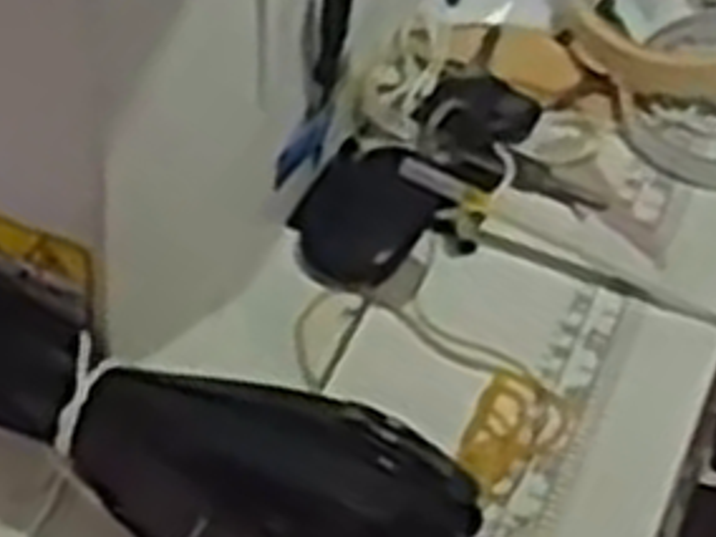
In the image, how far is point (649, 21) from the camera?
700 mm

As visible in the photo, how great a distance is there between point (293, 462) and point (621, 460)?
0.10m

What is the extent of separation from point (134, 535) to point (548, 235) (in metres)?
0.17

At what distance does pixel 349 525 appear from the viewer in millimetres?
514

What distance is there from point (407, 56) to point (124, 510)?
0.21 metres

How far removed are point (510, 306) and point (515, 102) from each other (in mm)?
86

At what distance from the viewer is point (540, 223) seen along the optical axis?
61.9 centimetres

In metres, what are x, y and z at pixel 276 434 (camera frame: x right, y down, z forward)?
(-0.022, 0.046, 0.528)

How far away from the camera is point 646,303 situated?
0.60 meters

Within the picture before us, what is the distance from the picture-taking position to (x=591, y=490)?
1.817ft

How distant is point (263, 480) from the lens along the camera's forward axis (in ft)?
1.70

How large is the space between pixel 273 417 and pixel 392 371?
6.7cm

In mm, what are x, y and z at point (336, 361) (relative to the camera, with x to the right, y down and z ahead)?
(-6, 29, 594)

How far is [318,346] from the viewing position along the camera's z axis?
596 mm

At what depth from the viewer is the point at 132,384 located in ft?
1.77

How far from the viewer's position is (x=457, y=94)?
0.65 metres

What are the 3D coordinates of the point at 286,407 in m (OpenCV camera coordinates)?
(-0.020, 0.039, 0.535)

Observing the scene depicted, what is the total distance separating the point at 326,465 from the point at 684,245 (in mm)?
158
